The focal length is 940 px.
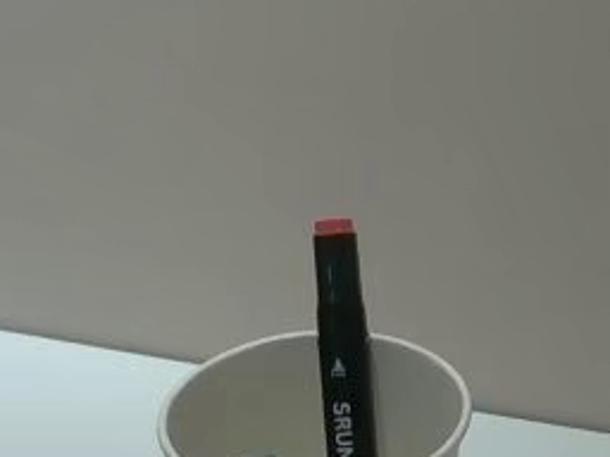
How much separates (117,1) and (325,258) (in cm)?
22.0

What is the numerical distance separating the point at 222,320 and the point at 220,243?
0.044 metres

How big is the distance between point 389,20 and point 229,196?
124 millimetres

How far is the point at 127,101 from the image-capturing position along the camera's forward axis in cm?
47.4

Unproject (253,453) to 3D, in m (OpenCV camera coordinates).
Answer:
(-0.015, 0.071, 0.303)

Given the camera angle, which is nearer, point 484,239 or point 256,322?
point 484,239

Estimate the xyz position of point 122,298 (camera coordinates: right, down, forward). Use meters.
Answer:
(-0.095, 0.037, 0.523)

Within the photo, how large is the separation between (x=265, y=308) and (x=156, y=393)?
69 mm

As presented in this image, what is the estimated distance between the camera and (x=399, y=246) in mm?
440

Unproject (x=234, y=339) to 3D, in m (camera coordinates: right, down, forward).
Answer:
(-0.035, 0.057, 0.502)

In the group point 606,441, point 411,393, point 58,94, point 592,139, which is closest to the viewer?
point 411,393

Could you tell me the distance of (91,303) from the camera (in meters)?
0.533

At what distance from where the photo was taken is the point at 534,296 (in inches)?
16.51

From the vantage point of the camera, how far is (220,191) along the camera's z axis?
18.55 inches

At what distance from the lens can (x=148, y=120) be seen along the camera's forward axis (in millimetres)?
473

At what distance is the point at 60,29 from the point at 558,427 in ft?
1.010

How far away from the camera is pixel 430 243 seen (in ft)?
1.419

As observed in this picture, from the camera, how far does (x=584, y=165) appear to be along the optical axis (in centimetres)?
38.7

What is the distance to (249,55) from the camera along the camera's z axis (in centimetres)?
43.6

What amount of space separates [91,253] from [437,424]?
286 millimetres

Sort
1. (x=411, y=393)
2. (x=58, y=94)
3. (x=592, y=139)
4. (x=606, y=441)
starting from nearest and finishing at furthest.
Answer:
1. (x=411, y=393)
2. (x=592, y=139)
3. (x=606, y=441)
4. (x=58, y=94)

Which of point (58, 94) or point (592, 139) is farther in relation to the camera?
point (58, 94)
